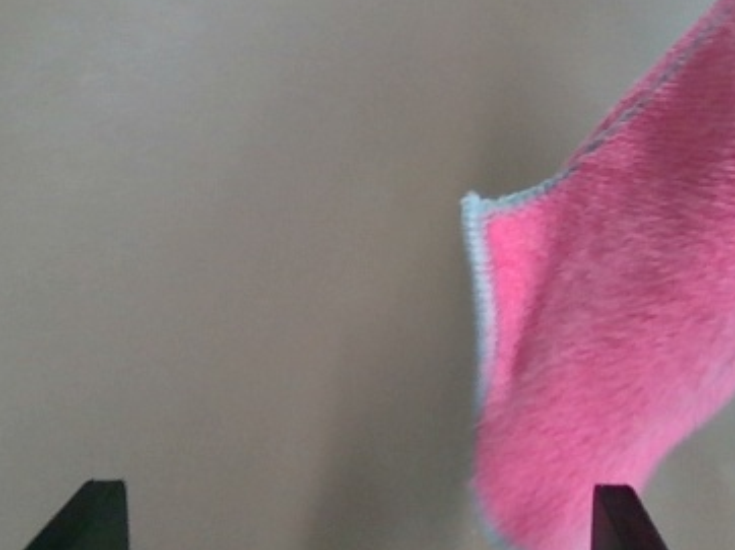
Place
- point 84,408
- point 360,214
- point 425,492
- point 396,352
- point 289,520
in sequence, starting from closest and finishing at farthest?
point 84,408, point 289,520, point 425,492, point 396,352, point 360,214

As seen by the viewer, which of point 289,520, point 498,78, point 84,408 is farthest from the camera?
point 498,78

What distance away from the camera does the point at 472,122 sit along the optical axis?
66.1cm

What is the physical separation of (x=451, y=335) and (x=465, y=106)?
0.749 feet

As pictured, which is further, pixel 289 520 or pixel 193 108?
pixel 193 108

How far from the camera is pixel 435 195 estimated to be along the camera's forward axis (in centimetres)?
59.3

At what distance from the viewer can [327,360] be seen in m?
0.477

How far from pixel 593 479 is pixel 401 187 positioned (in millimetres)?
337

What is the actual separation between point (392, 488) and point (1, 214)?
259 millimetres

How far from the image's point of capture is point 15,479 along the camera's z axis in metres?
0.364

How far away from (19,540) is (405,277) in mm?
277

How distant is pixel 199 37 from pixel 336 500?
32.0 centimetres

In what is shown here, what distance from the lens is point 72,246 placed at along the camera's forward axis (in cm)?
42.5

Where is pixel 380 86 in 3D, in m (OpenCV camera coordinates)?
(0.011, -0.151, 0.619)

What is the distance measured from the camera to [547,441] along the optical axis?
277 millimetres

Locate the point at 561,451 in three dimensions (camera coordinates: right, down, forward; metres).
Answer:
(0.067, 0.061, 0.275)

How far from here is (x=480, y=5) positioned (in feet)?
2.495

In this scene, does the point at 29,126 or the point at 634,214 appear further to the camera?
the point at 29,126

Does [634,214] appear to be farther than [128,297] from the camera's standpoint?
No

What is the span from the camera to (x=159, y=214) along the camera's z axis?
0.462 meters

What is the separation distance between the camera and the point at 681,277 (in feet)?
0.867

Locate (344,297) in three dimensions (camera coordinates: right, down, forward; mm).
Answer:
(-14, 13, 505)

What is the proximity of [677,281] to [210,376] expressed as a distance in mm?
259
